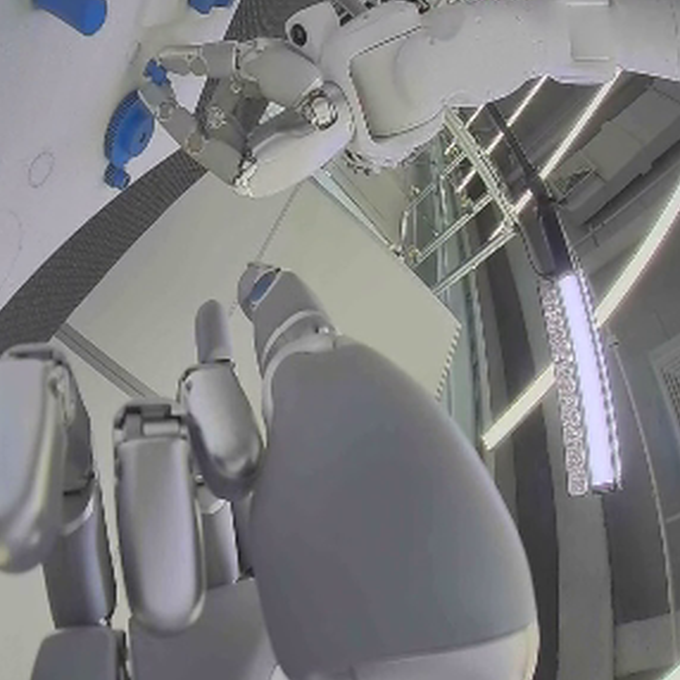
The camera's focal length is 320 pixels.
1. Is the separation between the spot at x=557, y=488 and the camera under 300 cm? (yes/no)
yes
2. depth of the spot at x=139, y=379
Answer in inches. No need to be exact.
About 33 in.
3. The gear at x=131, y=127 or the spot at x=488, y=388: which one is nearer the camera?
Closer: the gear at x=131, y=127
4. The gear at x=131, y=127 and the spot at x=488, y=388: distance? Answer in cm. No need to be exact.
Somewhere around 236 cm.
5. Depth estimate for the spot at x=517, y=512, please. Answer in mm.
Roughly 1855 mm from the viewpoint.
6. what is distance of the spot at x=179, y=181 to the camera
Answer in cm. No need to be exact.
Maybe 48 cm.
